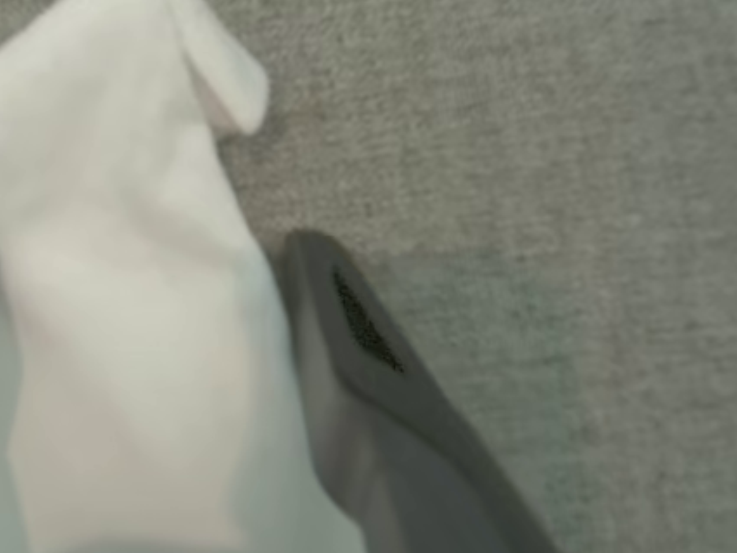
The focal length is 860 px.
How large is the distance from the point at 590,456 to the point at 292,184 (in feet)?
0.144

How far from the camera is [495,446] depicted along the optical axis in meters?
0.105

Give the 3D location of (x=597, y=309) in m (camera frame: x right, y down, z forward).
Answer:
(0.024, 0.003, 0.108)

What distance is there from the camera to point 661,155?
111 mm

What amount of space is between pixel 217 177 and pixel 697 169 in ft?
0.180

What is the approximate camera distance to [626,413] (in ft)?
0.352

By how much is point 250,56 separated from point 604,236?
45mm

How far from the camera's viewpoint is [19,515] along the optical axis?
0.096 m

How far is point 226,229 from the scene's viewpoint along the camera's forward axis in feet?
0.326

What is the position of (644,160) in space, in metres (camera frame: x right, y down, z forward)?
(0.030, -0.014, 0.111)

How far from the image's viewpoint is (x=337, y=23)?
107 millimetres

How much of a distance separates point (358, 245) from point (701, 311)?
0.124 feet

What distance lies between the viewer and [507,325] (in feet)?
0.348

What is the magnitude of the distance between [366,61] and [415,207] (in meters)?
0.019

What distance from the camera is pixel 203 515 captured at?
0.324 feet

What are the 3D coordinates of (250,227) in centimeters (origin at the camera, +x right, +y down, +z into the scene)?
(-1.4, -0.6, 10.3)

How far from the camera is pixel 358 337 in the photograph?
3.70 inches

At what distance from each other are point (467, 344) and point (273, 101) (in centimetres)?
3.6
